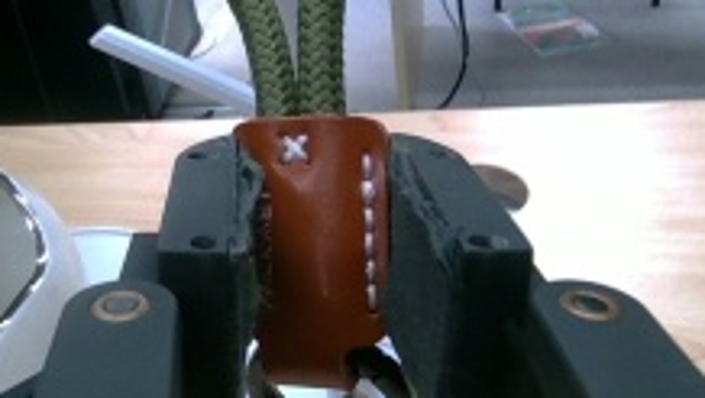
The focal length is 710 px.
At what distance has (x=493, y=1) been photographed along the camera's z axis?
211.8 centimetres

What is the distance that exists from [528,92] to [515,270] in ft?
5.530

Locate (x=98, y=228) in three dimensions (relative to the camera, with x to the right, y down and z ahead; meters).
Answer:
(-0.136, 0.016, 0.363)

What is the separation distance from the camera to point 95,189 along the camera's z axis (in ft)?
1.371

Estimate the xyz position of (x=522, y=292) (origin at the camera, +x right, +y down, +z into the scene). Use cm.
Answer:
(1.7, 1.0, 7.6)

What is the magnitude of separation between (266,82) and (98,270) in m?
0.272

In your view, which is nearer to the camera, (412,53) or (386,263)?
(386,263)

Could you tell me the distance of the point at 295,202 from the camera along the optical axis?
0.293 feet

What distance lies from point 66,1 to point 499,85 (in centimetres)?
101.3

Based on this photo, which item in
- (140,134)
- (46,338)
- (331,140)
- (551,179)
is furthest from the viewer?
(140,134)

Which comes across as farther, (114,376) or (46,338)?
(46,338)

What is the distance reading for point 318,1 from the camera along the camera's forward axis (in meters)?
0.093

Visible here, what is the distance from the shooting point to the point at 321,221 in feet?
0.294

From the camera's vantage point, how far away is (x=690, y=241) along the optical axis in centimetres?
33.4

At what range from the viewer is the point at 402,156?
0.300 ft

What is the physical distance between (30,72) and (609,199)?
4.082ft

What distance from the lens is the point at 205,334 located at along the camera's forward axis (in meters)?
0.074

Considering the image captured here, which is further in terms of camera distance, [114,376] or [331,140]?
[331,140]

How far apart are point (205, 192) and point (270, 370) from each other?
26 millimetres

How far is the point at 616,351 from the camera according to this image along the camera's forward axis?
6.7 centimetres

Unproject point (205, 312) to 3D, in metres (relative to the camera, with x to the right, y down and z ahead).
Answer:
(-0.016, 0.012, 0.074)

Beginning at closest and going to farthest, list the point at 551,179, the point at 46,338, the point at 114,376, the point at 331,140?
the point at 114,376, the point at 331,140, the point at 46,338, the point at 551,179

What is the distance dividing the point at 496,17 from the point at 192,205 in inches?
81.28
